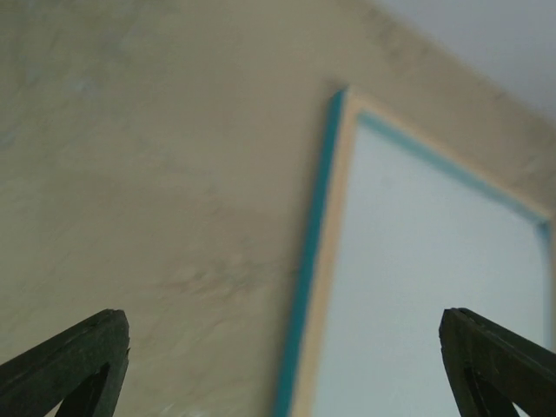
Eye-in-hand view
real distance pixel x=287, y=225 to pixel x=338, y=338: 9.1 cm
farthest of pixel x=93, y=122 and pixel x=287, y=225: pixel x=287, y=225
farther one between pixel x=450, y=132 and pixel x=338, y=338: pixel x=450, y=132
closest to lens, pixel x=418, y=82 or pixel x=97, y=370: pixel x=97, y=370
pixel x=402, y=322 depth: 28.2 cm
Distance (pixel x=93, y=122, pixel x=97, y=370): 15.3 cm
